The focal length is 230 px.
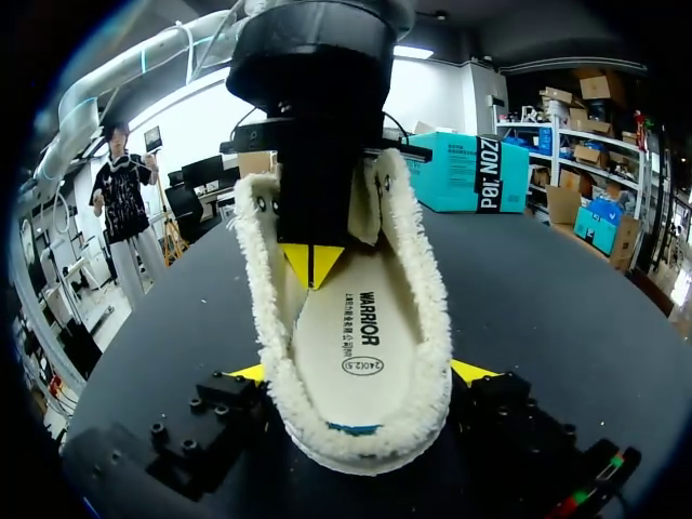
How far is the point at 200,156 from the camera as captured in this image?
2193 millimetres

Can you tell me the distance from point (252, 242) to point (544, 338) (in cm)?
19.2

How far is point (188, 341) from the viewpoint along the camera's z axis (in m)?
0.138

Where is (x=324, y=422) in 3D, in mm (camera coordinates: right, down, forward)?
(-11, 46, 61)

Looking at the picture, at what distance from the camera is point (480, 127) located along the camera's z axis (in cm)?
245.7

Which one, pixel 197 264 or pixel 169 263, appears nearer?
pixel 197 264

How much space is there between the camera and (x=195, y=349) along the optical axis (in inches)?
5.12

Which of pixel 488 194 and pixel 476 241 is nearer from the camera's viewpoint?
pixel 476 241

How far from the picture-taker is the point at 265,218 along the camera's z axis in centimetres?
12.6

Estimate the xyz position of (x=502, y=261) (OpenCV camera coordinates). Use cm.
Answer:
(15.5, -1.6, 21.5)

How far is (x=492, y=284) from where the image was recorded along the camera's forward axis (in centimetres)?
17.9

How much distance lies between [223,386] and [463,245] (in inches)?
10.54

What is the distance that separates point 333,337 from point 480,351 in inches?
3.52

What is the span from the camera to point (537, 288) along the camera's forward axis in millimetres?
168

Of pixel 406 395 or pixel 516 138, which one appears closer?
pixel 406 395

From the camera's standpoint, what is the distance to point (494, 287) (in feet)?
0.579

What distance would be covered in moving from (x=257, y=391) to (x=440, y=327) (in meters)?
0.074
